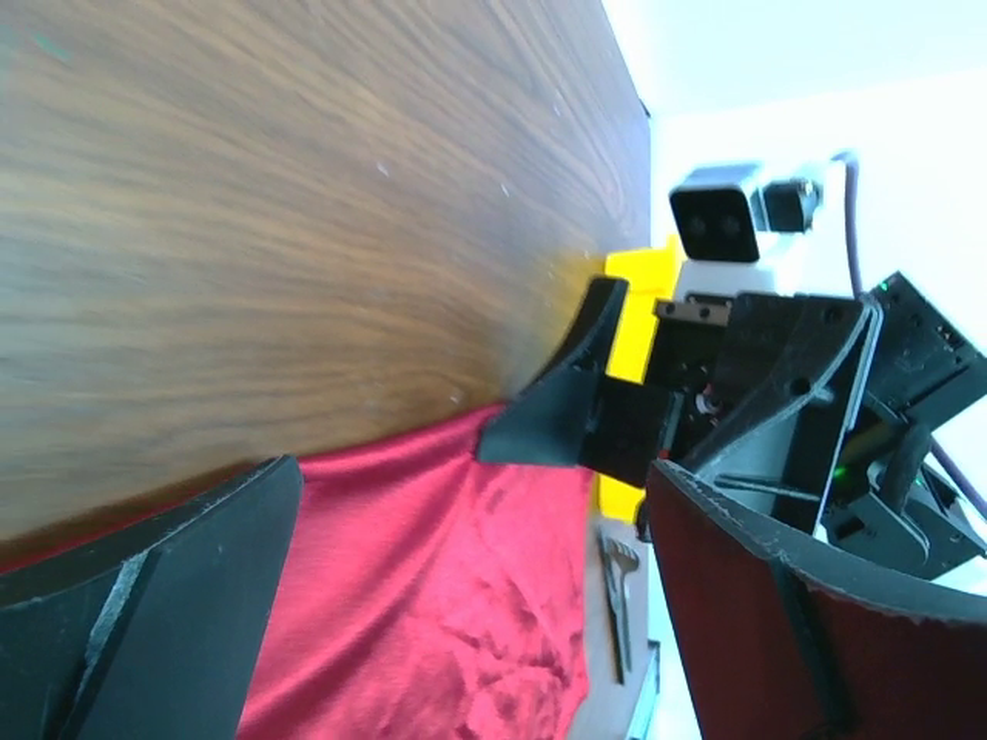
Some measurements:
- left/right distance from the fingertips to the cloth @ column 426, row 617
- Left: 2 centimeters.
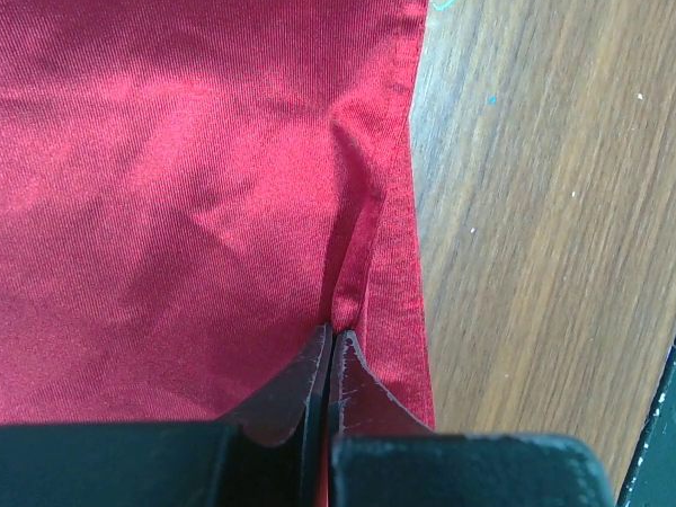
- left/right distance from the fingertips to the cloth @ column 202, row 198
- Left: 4 centimeters.
